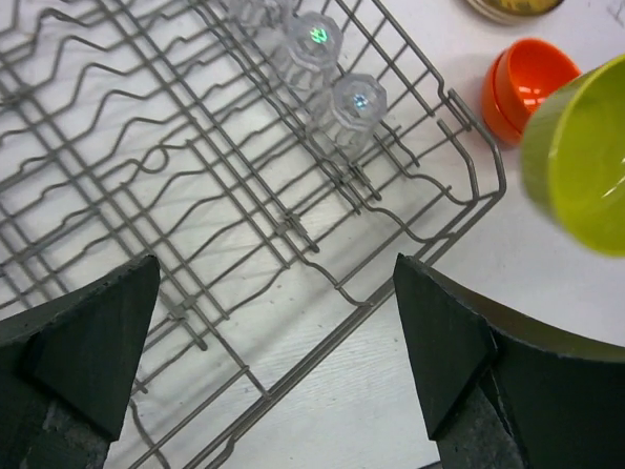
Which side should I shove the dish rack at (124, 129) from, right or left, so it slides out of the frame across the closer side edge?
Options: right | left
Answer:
right
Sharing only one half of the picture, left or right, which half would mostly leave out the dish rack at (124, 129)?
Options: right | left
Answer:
right
